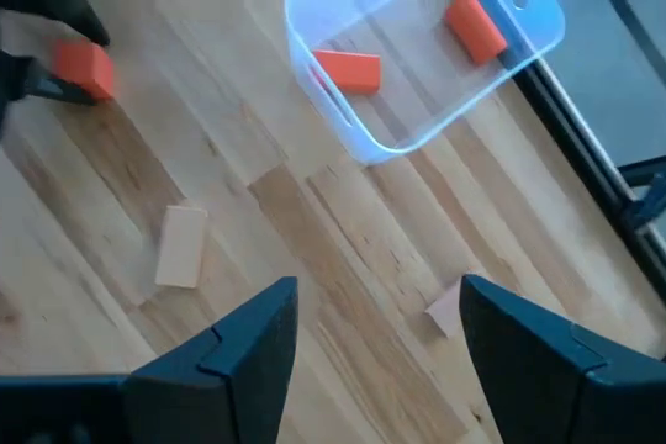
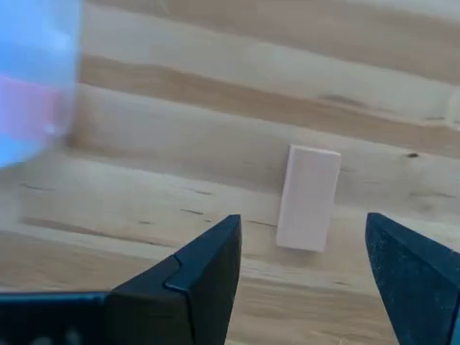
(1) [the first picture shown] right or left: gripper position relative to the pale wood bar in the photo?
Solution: Right.
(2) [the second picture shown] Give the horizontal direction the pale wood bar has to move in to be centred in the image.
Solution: Left.
